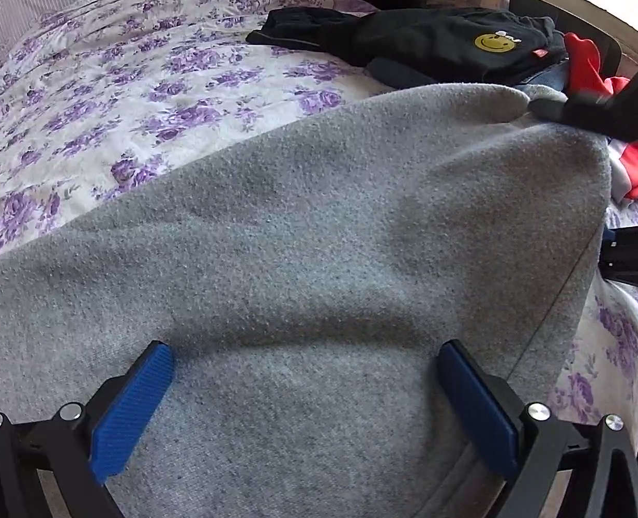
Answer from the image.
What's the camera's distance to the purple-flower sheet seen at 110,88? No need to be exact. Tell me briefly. The purple-flower sheet seen at 110,88 appears at a camera distance of 28 cm.
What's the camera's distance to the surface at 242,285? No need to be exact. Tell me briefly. The surface at 242,285 appears at a camera distance of 12 cm.
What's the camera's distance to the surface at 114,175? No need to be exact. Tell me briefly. The surface at 114,175 appears at a camera distance of 18 cm.
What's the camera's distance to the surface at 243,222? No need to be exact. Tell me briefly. The surface at 243,222 appears at a camera distance of 14 cm.
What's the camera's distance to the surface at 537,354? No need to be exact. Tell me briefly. The surface at 537,354 appears at a camera distance of 10 cm.
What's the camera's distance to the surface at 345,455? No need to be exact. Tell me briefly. The surface at 345,455 appears at a camera distance of 9 cm.
